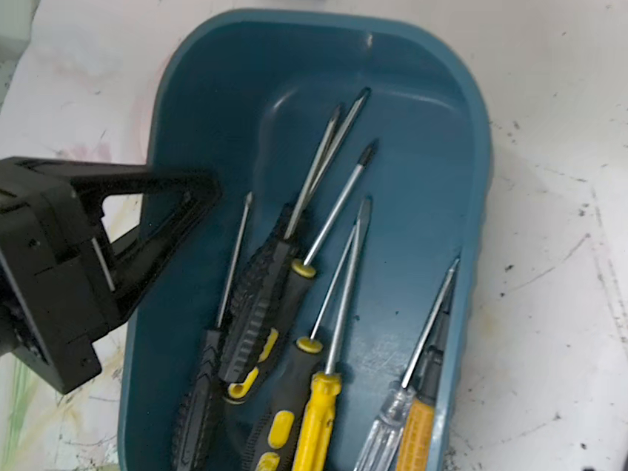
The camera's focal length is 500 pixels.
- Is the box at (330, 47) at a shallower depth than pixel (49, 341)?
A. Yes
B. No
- B
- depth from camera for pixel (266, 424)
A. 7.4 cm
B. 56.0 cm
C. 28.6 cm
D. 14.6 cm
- C
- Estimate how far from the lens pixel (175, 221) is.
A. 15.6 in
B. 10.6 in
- B
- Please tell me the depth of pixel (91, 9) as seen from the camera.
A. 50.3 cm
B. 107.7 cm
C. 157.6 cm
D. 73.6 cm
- A
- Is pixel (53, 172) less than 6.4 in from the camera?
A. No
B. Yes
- A
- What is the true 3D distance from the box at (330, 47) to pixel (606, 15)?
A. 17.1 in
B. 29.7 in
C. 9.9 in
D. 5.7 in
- D
